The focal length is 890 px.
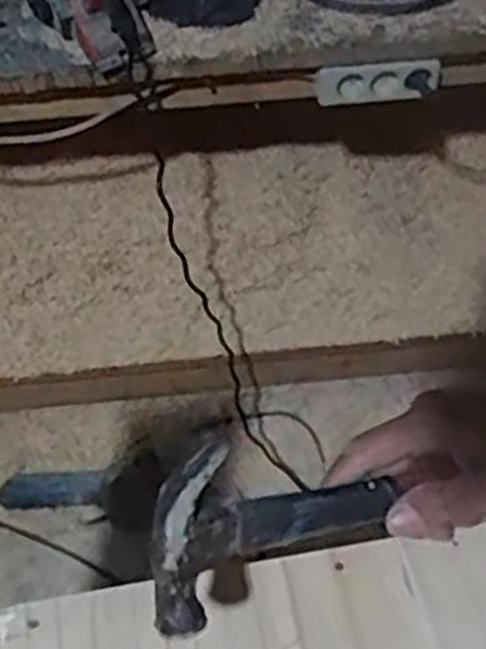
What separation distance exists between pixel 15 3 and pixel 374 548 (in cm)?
89.7

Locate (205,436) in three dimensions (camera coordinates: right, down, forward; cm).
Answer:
(-6.8, 19.8, 160.1)

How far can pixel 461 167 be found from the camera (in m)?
1.630

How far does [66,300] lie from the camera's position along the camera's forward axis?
4.930 ft

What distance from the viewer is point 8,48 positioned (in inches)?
42.97

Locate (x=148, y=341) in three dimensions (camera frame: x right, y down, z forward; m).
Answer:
(-0.161, 0.028, 1.511)

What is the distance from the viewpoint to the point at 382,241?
1.550 metres

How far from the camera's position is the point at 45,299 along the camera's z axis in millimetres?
1493

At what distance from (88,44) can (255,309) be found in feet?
1.935

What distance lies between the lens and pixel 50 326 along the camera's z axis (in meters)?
1.496

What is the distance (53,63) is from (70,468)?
0.772m

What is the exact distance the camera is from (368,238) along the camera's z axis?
154.2cm

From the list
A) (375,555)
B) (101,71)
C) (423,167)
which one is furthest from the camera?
(423,167)

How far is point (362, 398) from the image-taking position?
1.639m

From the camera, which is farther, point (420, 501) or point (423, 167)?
point (423, 167)

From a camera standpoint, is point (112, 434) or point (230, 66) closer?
point (230, 66)

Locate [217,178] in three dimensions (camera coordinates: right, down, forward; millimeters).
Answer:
(-43, -247, 1491)

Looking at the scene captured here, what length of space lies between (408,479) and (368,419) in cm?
114.8

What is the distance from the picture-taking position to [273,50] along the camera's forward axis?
107.9cm

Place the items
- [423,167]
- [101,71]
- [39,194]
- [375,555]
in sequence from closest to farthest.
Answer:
1. [375,555]
2. [101,71]
3. [39,194]
4. [423,167]

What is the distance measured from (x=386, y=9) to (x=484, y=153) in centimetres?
58.2

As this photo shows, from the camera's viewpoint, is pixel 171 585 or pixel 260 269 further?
pixel 260 269

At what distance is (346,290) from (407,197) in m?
0.226
